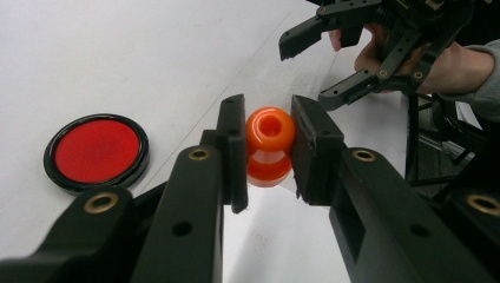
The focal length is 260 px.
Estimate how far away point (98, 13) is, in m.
0.299
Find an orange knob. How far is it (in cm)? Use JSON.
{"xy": [269, 123], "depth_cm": 10.4}
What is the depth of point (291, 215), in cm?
20.2
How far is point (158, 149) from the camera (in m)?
0.212
